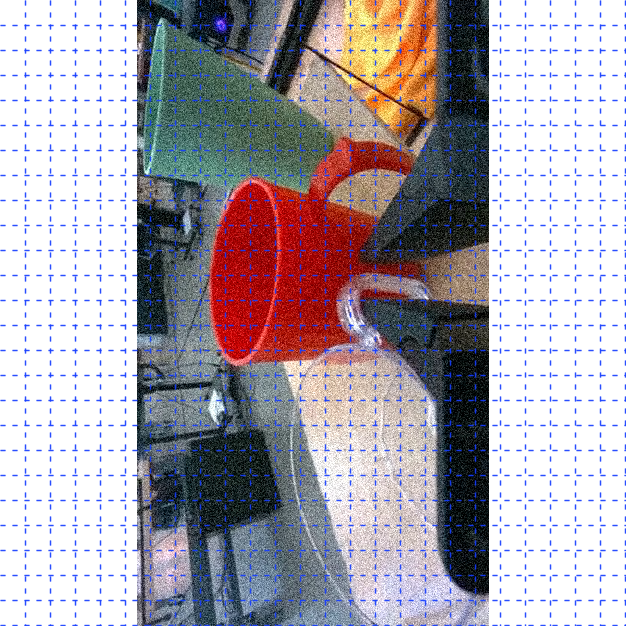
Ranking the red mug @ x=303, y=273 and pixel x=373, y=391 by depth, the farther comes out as pixel x=373, y=391.
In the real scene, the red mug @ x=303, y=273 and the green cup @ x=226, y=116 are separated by 0.14 metres, point to point.
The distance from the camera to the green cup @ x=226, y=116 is 0.19 metres.
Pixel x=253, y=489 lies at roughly 2.07 metres from the camera.
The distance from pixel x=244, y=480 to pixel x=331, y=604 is 0.82 metres.
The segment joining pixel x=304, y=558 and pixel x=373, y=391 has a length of 2.25 metres.
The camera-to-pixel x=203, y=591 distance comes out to 1.73 metres.
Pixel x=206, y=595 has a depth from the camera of 1.72 metres.
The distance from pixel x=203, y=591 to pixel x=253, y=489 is 0.55 metres.
